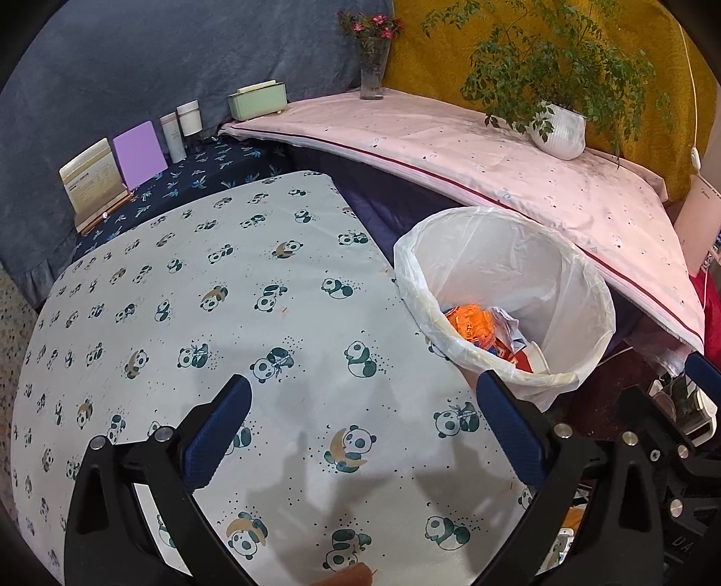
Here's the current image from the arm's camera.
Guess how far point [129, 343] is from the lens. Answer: about 8.8 inches
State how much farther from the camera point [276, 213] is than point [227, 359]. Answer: about 6.0 inches
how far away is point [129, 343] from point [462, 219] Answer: about 16.9 inches
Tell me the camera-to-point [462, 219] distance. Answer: about 13.1 inches
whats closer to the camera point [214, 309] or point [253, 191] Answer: point [214, 309]
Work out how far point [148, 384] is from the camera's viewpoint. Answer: about 7.6 inches
